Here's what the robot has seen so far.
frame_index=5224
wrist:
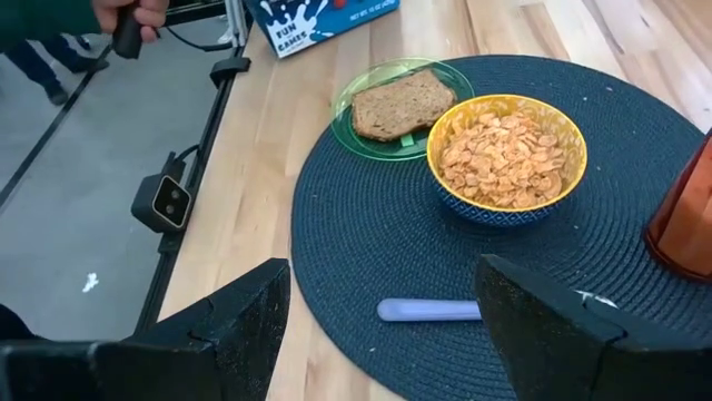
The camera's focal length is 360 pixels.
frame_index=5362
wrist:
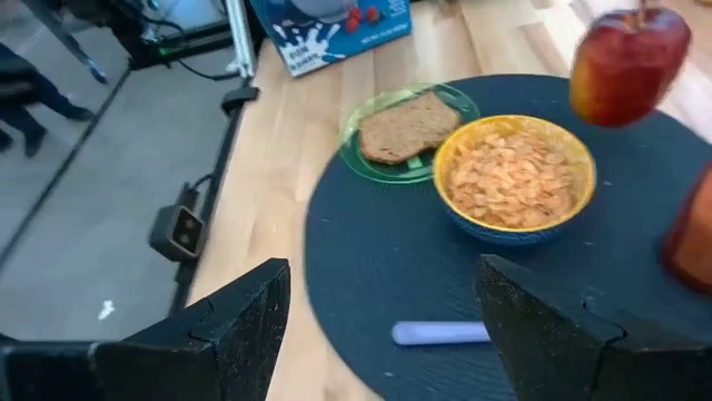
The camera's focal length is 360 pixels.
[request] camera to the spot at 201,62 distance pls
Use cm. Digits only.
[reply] 65.3
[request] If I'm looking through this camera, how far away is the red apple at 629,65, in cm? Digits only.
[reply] 26.9
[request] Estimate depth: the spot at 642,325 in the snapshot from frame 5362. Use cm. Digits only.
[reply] 6.3
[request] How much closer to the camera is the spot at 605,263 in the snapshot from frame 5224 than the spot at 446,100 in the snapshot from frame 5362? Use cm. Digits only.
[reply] 14.9
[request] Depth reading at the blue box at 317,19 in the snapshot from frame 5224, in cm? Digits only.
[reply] 48.7
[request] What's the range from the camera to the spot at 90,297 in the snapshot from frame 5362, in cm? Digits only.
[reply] 144.9
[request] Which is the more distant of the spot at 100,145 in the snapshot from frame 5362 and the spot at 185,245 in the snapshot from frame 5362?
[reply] spot at 100,145 in the snapshot from frame 5362
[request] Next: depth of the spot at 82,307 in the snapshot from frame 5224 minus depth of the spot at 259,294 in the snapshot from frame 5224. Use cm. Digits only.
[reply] 124.7
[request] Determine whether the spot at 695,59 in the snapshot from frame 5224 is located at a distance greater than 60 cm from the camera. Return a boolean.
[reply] False
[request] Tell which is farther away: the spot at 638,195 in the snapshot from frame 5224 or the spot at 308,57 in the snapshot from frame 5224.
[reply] spot at 308,57 in the snapshot from frame 5224
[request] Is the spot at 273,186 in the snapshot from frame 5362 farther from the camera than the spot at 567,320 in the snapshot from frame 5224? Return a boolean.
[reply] True
